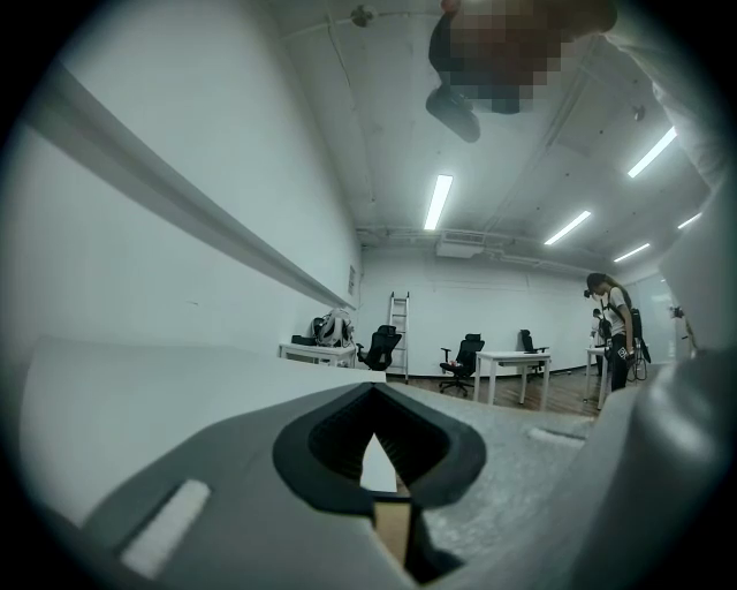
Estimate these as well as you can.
**what depth is the point at column 321, row 187 at
A: 8.92m
B: 5.21m
C: 1.77m
D: 3.04m**
C

**What's the spatial distance between the point at column 321, row 187 and the point at column 355, row 324?
A: 2.52m
B: 14.63m
C: 8.14m
D: 4.53m**
A

**I'd like the distance from the camera to the point at column 355, row 324.
A: 3.49m
B: 2.06m**
A

**How far back from the lens is the point at column 502, row 307?
A: 2.16m
B: 3.32m**
B

**Give the depth of the point at column 407, row 285 relative to the camera.
A: 2.03m
B: 3.69m**
B

**How far is it from the point at column 502, row 307 over to the point at column 496, row 181?
A: 1.74m
B: 2.60m**
B

**Is the point at column 410, row 312 more than 8m from where the picture was taken?
A: Yes
B: No**
B

**Need to know if the point at column 496, row 181 is further from the camera than the point at column 527, row 292.
A: Yes
B: No**
B

